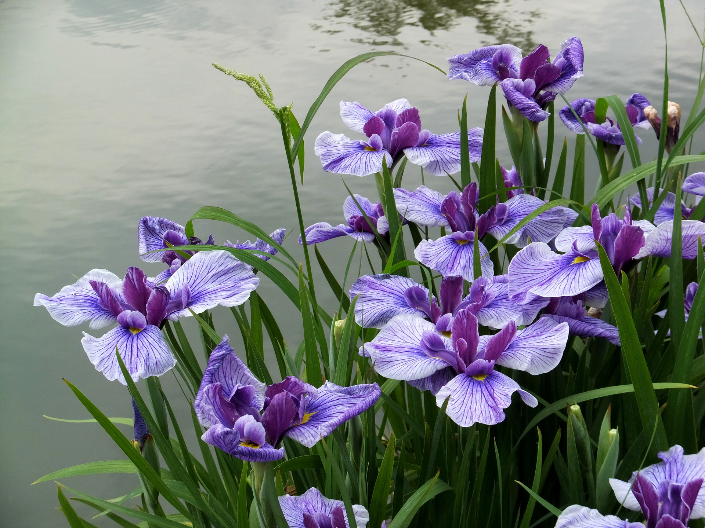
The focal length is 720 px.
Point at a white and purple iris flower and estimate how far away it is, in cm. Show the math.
Pixel: (147, 309)
Opposite edges: (62, 324), (256, 277)
Size in the image = √((256 - 62)² + (324 - 277)²) = 200 px
Physical size ≈ 14.2 cm
Distance = focal length × physical size / size in the image = 720 × 14.2 / 200 = 51.1 cm
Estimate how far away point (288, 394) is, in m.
0.41
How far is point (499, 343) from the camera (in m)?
0.47
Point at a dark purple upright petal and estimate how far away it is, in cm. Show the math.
Pixel: (278, 416)
Opposite edges: (269, 443), (288, 393)
Size in the image = √((288 - 269)² + (443 - 393)²) = 53 px
Physical size ≈ 3.0 cm
Distance = focal length × physical size / size in the image = 720 × 3.0 / 53 = 40.8 cm
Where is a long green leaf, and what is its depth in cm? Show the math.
Pixel: (91, 469)
Opposite edges: (32, 483), (134, 464)
Size in the image = √((134 - 32)² + (483 - 464)²) = 104 px
Physical size ≈ 8.6 cm
Distance = focal length × physical size / size in the image = 720 × 8.6 / 104 = 59.5 cm
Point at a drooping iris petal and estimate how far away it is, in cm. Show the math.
Pixel: (480, 398)
Opposite edges: (436, 402), (533, 396)
Size in the image = √((533 - 436)² + (402 - 396)²) = 97 px
Physical size ≈ 6.2 cm
Distance = focal length × physical size / size in the image = 720 × 6.2 / 97 = 46.0 cm
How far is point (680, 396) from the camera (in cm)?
48.7
